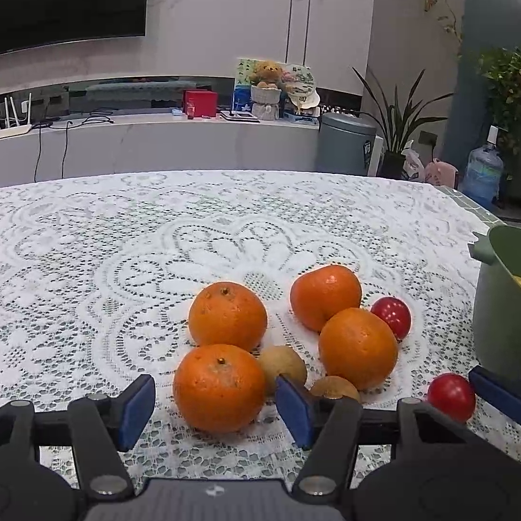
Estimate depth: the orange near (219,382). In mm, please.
The camera is 151 millimeters from the orange near (219,382).

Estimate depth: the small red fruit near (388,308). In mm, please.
The camera is 217 millimeters from the small red fruit near (388,308).

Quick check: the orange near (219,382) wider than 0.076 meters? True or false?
false

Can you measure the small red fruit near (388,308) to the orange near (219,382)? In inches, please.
roughly 5.3 inches

